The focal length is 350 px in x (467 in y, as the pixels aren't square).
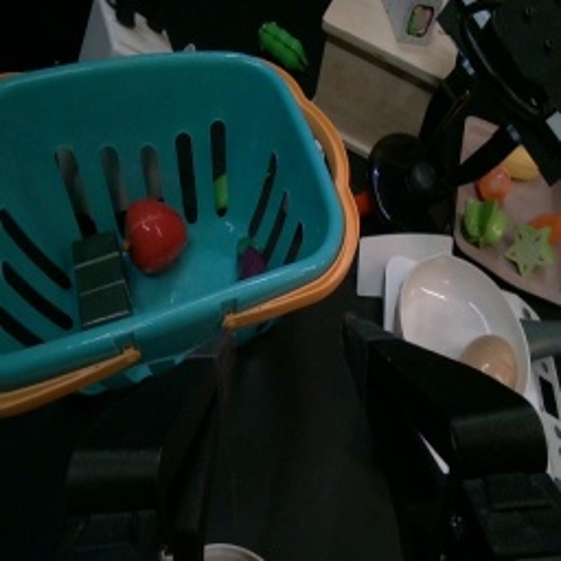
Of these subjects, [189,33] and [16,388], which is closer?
[16,388]

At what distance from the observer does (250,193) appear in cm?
35.2

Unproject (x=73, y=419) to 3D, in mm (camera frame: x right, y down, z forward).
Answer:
(-168, 83, 275)

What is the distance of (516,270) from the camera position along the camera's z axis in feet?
1.336

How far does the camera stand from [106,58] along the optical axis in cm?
27.5

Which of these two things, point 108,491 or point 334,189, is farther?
point 334,189

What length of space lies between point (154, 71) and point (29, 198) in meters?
0.125

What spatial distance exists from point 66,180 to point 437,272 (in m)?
0.339

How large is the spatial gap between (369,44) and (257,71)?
16.6cm

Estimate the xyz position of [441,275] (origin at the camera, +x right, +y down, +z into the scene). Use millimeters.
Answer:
(152, -6, 325)

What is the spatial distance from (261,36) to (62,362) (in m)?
0.498

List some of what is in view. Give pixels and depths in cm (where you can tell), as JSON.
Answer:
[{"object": "lid", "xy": [406, 172]}, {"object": "teal basket", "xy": [154, 198], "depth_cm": 34.0}, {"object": "red tomato", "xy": [150, 233], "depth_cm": 30.8}]

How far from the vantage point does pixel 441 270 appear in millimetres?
325

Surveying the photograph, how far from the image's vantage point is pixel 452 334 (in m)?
0.312

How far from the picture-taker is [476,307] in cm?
32.2

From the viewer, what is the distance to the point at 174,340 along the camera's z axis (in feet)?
0.620

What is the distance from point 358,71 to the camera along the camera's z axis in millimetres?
415

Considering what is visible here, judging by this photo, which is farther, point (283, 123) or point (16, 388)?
point (283, 123)
